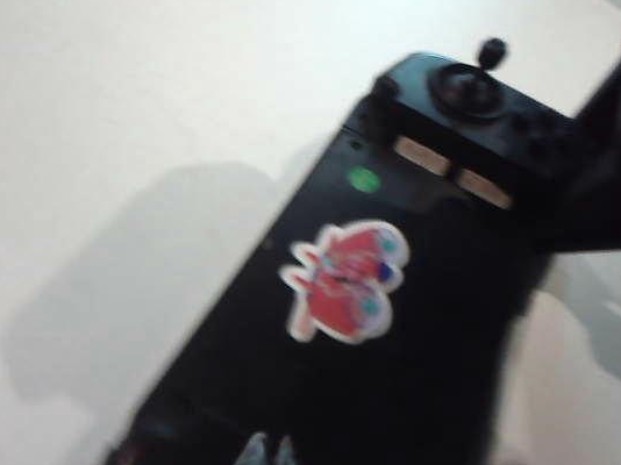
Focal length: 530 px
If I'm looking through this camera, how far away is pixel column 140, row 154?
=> 0.185 m.
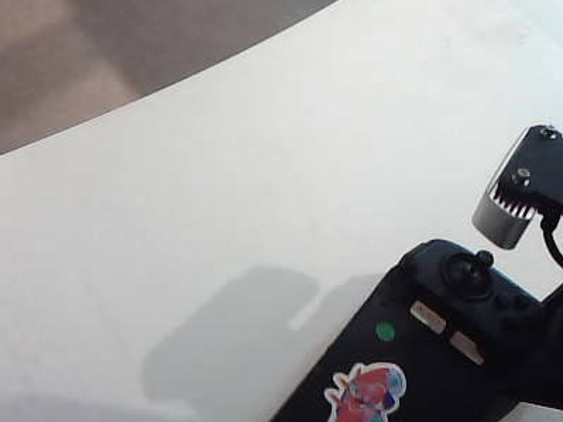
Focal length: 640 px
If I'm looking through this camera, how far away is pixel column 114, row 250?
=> 0.349 m.
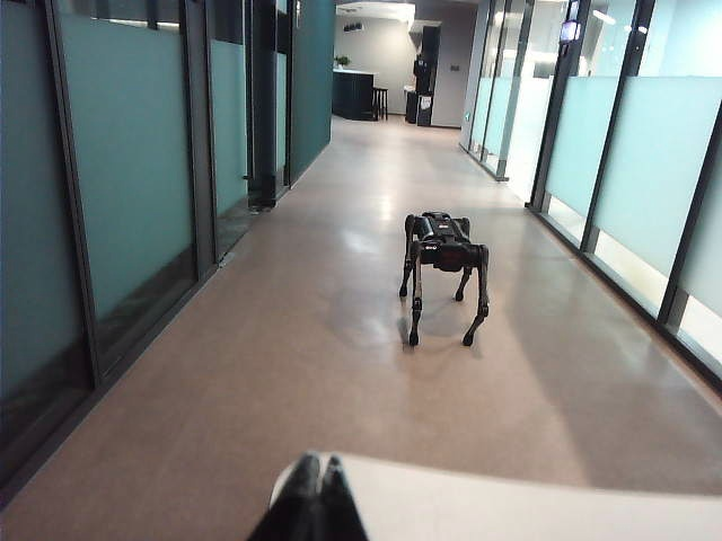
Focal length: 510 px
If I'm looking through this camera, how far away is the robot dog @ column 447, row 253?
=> 2.039 m.
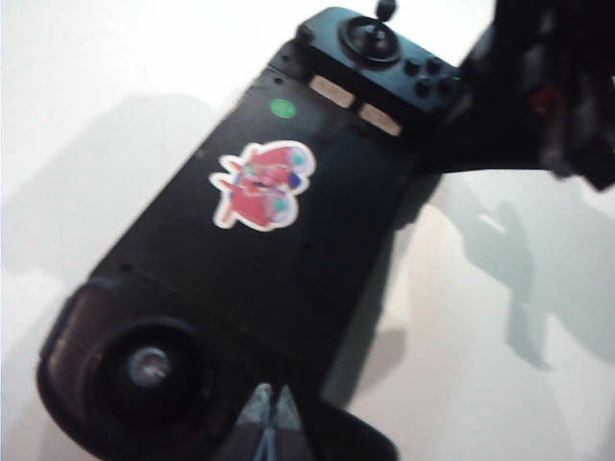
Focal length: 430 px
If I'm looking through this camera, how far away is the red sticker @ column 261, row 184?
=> 0.163 m.
